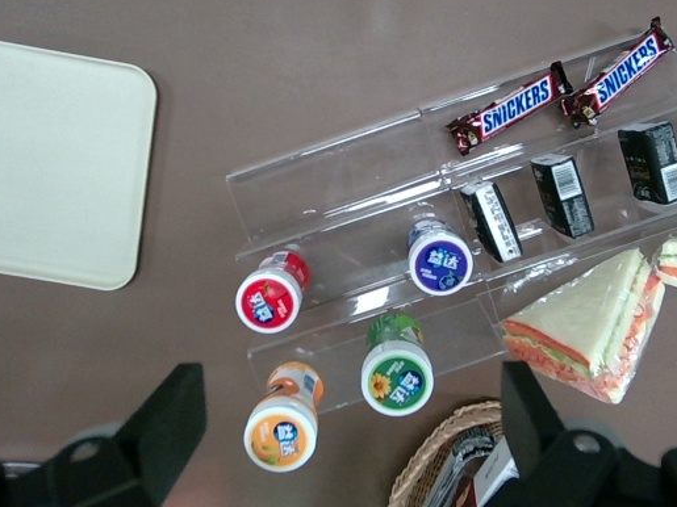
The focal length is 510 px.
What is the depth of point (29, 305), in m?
0.604
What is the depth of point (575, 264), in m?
0.597
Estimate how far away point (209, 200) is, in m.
0.594
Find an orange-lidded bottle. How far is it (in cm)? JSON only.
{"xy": [283, 430], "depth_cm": 38.2}
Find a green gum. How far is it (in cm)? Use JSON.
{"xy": [396, 369], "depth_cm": 38.2}
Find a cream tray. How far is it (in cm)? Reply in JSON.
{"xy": [42, 164], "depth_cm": 58.3}
